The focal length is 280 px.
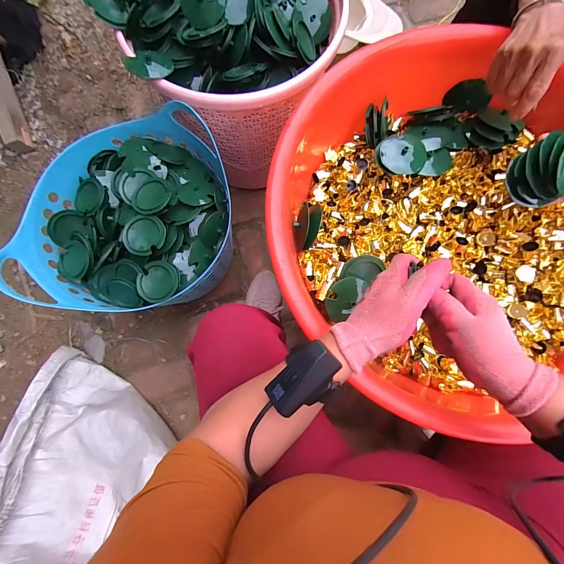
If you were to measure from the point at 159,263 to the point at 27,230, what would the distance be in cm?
24.7

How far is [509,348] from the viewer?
0.263 meters

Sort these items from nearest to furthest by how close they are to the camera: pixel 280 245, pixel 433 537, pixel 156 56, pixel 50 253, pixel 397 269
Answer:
1. pixel 433 537
2. pixel 397 269
3. pixel 280 245
4. pixel 156 56
5. pixel 50 253

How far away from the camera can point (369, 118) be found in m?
0.486

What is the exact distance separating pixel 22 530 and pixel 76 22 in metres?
1.416

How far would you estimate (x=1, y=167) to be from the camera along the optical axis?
2.838 ft

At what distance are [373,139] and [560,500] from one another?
563 mm

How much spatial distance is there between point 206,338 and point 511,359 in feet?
1.018

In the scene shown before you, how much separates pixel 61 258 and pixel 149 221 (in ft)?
0.663

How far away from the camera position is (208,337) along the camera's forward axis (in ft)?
1.125

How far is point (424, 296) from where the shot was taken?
0.885 feet

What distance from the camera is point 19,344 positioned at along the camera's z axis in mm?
787

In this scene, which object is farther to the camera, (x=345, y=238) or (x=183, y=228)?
(x=183, y=228)

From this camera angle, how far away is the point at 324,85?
0.428 m

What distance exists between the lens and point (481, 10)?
54.0 centimetres

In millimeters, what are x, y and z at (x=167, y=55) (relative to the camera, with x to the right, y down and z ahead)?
(-196, -386, 485)

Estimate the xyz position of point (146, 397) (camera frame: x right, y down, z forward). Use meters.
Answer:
(-0.345, 0.294, 0.726)

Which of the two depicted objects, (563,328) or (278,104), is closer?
(563,328)

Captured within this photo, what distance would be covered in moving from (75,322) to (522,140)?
3.585 ft

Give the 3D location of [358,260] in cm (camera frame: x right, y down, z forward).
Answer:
(11.6, -3.2, 43.1)

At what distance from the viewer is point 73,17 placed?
0.940 metres

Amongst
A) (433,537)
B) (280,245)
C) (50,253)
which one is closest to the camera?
(433,537)

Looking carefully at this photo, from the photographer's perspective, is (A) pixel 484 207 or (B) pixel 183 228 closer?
(A) pixel 484 207
